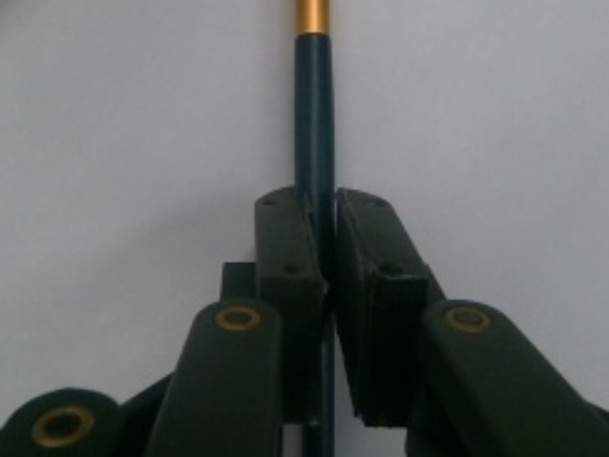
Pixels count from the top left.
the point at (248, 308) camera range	73mm.
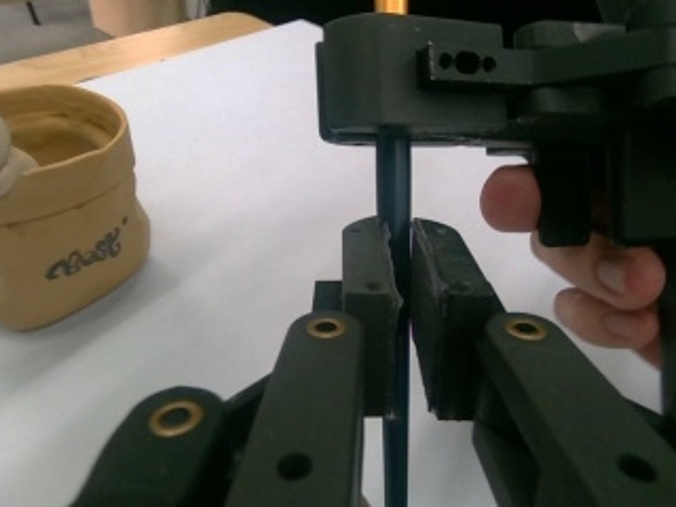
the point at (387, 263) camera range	83mm.
